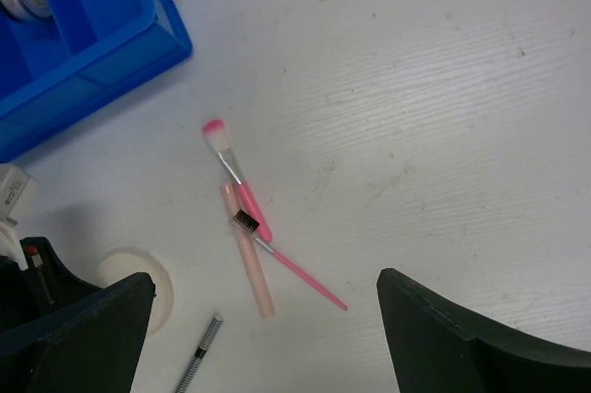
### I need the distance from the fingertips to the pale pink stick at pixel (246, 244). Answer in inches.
I'd put it at 8.7 in.

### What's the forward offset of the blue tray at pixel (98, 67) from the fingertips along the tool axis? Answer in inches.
8.9 in along the approach axis.

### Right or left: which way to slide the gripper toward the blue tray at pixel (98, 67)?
Left, no doubt.

